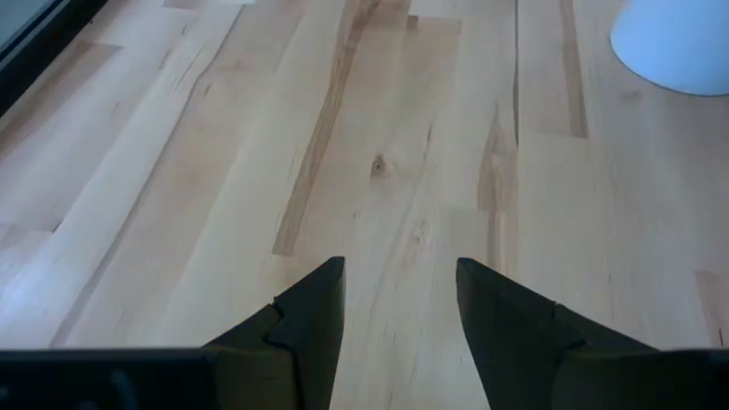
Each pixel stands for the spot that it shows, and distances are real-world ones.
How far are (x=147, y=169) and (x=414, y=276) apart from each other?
0.597 feet

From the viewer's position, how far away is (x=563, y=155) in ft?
0.749

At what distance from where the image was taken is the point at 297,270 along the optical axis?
0.649 ft

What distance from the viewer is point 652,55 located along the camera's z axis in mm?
247

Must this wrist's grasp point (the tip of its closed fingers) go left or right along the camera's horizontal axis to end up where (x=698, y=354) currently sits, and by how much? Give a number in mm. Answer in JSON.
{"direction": "right", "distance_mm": 23}

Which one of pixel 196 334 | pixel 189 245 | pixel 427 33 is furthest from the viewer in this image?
pixel 427 33

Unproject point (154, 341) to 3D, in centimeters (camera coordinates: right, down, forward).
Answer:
(-10.7, 6.6, 18.3)

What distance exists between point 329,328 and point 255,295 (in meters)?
0.122

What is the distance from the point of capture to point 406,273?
7.67 inches

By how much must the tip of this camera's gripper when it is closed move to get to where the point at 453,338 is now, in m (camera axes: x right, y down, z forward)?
(0.032, 0.044, 0.068)

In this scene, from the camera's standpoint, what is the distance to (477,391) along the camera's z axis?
0.545ft

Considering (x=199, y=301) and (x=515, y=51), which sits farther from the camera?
(x=515, y=51)

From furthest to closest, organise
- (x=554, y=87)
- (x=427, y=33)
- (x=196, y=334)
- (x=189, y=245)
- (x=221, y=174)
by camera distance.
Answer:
(x=427, y=33) > (x=554, y=87) > (x=221, y=174) > (x=189, y=245) > (x=196, y=334)

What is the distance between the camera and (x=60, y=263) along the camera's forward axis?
20.5cm

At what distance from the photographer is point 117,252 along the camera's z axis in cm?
20.8

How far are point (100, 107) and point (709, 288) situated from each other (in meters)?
0.392

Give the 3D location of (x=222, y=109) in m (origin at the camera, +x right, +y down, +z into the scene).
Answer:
(-0.102, -0.069, 0.259)

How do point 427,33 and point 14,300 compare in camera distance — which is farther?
point 427,33

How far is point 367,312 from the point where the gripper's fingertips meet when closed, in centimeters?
8.4

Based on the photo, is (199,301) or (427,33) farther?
(427,33)

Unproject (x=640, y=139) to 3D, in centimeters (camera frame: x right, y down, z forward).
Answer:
(17.3, -4.4, 23.1)

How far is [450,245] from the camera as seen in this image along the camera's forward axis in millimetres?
202

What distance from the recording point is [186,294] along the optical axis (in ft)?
0.636

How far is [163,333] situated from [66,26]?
11.21 inches

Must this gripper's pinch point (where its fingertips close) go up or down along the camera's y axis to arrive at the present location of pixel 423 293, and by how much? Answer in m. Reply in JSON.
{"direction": "down", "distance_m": 0.025}

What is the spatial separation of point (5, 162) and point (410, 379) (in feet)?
0.960

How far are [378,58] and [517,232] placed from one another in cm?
16.6
